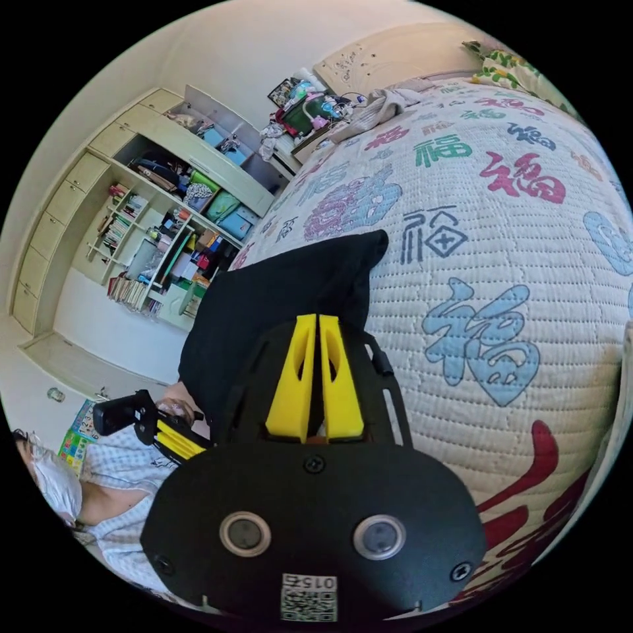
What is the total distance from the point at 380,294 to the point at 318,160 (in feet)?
2.564

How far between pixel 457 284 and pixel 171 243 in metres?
2.326

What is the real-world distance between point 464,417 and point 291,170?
2.199m

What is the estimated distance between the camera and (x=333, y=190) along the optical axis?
1.062 ft

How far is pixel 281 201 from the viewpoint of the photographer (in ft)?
2.025

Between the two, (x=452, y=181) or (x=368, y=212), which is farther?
(x=368, y=212)

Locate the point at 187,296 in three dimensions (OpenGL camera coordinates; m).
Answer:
(-1.172, 0.231, -1.430)

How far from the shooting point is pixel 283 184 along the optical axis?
2.298 meters

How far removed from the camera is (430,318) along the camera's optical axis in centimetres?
12.1

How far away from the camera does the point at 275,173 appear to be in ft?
7.032

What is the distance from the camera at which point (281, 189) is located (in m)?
2.258

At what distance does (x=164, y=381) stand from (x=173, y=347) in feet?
1.790

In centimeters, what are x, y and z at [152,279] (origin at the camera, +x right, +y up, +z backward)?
(-168.4, 42.9, -142.5)

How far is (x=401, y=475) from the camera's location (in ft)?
0.131

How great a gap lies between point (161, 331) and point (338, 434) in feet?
9.344

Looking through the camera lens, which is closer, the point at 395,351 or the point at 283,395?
the point at 283,395

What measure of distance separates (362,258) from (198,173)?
2496 millimetres

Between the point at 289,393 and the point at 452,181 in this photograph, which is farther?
the point at 452,181

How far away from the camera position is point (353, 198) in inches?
10.09

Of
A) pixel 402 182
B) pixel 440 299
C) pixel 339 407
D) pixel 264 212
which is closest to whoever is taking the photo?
pixel 339 407

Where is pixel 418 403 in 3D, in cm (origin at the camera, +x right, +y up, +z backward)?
(6.7, -5.4, -10.7)

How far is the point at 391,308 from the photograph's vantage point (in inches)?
5.84

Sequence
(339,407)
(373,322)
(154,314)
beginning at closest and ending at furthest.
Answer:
(339,407) → (373,322) → (154,314)
